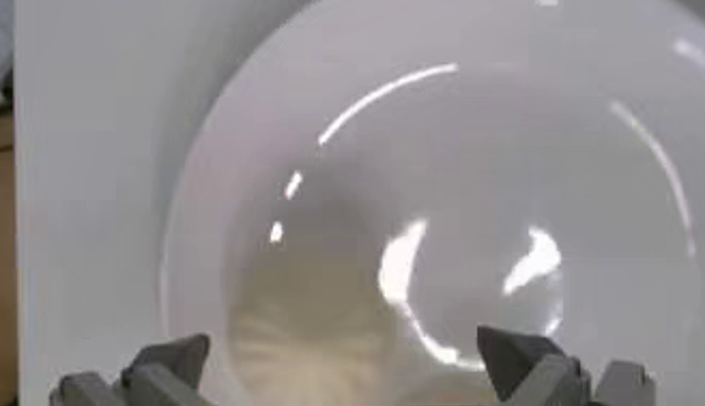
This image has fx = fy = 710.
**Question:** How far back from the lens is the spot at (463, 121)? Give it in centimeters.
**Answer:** Roughly 35.3 centimeters.

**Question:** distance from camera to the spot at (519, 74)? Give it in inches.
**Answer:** Roughly 13.8 inches.

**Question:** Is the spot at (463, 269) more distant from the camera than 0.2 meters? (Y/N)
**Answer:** Y.

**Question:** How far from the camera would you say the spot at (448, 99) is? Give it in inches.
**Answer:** Roughly 13.8 inches.

